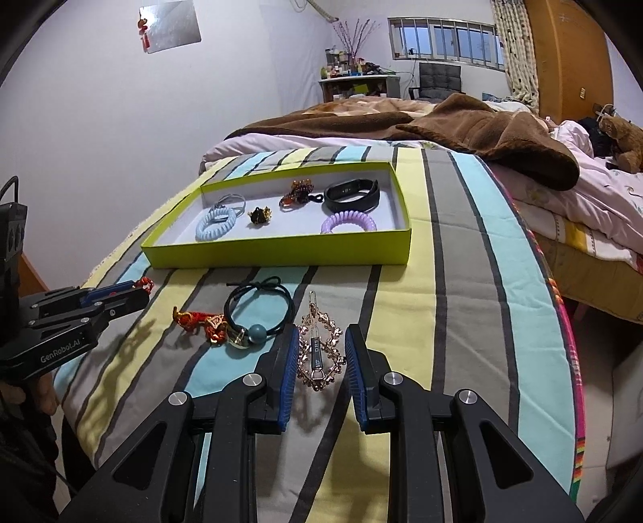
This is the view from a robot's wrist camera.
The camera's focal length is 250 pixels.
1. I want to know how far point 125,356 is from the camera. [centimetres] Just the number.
15.9
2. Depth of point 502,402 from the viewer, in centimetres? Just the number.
9.7
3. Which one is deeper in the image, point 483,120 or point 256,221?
point 483,120
